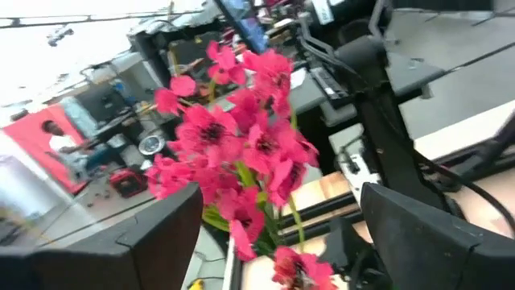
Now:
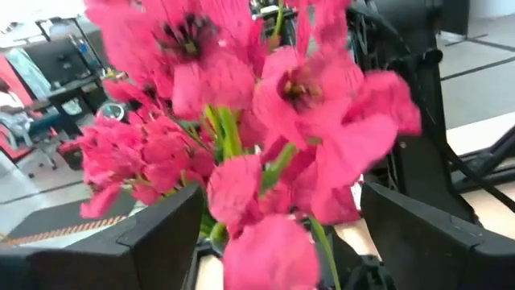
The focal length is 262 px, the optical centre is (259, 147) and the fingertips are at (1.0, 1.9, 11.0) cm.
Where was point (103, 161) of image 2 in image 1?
[170, 190]
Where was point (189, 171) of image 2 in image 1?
[222, 189]
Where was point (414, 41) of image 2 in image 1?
[370, 77]
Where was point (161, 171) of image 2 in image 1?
[204, 190]
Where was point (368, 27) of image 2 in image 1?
[335, 71]
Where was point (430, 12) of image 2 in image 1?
[379, 53]
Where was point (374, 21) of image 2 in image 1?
[338, 66]
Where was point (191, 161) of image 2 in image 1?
[223, 182]
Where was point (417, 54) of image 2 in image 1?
[373, 86]
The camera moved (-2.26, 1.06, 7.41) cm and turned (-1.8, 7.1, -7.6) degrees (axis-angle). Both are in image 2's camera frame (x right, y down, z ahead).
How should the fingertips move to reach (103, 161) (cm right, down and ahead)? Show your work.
Same point in image 1: (170, 190)
Lens distortion: small
Without the rotation = (170, 190) rotated by (1.8, -7.1, 7.6) degrees = (128, 169)
Disparity in x = 128 − 103 = 25 px
Pixels from centre = 128 − 259 = -131 px
Depth = (focal length × move right − pixels from centre × move ahead) ÷ disparity = (262 × (-2.26) − (-131) × 7.41) ÷ 25 = (-592.12 − (-970.71)) ÷ 25 = 378.59 ÷ 25 = 15.1 cm
Right of the camera = (x − centre x) × depth ÷ focal length = (103 − 259) × 15.1 ÷ 262 = -9.0 cm
Down from the camera = (y − centre y) × depth ÷ focal length = (161 − 147) × 15.1 ÷ 262 = 0.8 cm
Offset = (right, down, depth) − fingertips = (-9.0, 0.8, 15.1) − (1.0, 1.9, 11.0) = (-10.0, -1.1, 4.1) cm
If I closed now, would that point be between the fingertips? no
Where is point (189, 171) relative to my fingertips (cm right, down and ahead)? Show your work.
Same point in image 1: (222, 189)
Lens distortion: small
Without the rotation = (222, 189) rotated by (1.8, -7.1, 7.6) degrees = (184, 174)
Disparity in x = 184 − 189 = -5 px, too small to triangulate
Depth by eye ≈ 14.3 cm
Right of the camera = (x − centre x) × depth ÷ focal length = (189 − 259) × 14.3 ÷ 262 = -3.8 cm
Down from the camera = (y − centre y) × depth ÷ focal length = (171 − 147) × 14.3 ÷ 262 = 1.3 cm
Offset = (right, down, depth) − fingertips = (-3.8, 1.3, 14.3) − (1.0, 1.9, 11.0) = (-4.8, -0.6, 3.3) cm
If I closed now, would that point be between the fingertips? no
